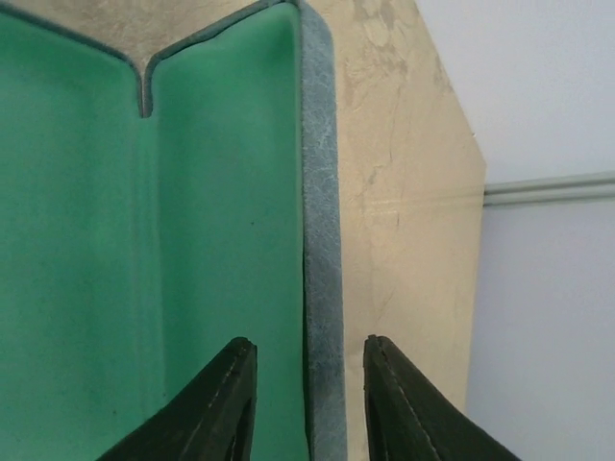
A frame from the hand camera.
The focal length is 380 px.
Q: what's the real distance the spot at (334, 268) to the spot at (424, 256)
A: 28.0 cm.
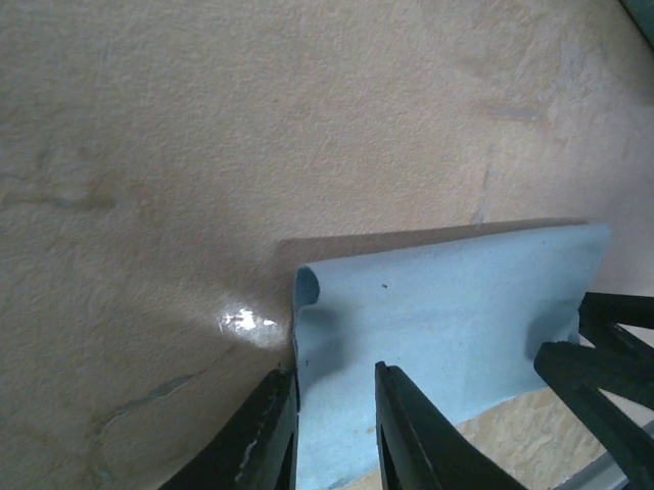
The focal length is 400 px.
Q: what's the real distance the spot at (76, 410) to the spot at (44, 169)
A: 4.4 cm.
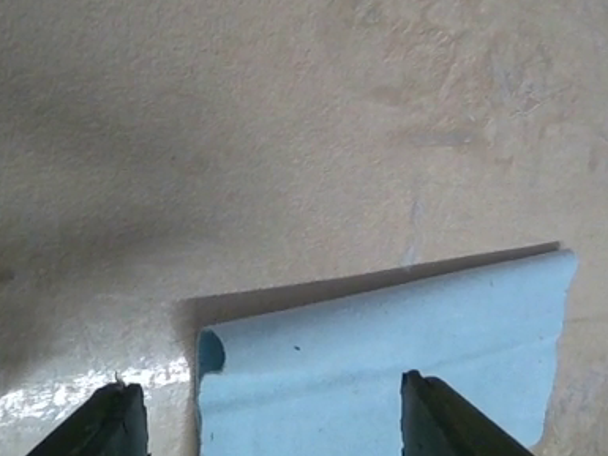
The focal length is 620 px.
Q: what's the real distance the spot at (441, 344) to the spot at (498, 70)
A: 7.7 cm.
